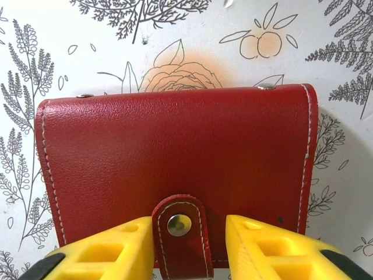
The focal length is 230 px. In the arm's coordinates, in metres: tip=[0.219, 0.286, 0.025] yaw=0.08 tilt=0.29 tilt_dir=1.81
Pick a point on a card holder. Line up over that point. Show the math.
Card holder: at (175, 158)
Where the gripper would land: (191, 226)
Gap right in the picture ≈ -0.006 m
Gap up in the picture ≈ 0.031 m
Picture right, in the arm's axes = (cos(yaw), sin(yaw)) = (cos(0.08), sin(0.08)) = (0.997, 0.080)
Picture up, in the arm's axes = (-sin(yaw), cos(yaw)) = (-0.080, 0.997)
Move = gap right * picture right + gap up * picture up = -0.006 * (0.997, 0.080) + 0.031 * (-0.080, 0.997) = (-0.008, 0.030) m
New position = tip + move = (0.219, 0.286) + (-0.008, 0.030) = (0.211, 0.316) m
Length of the move = sqrt((-0.008)^2 + 0.030^2) = 0.031 m
Lined up already (within 0.02 m)? 0.031 >= 0.02, so no
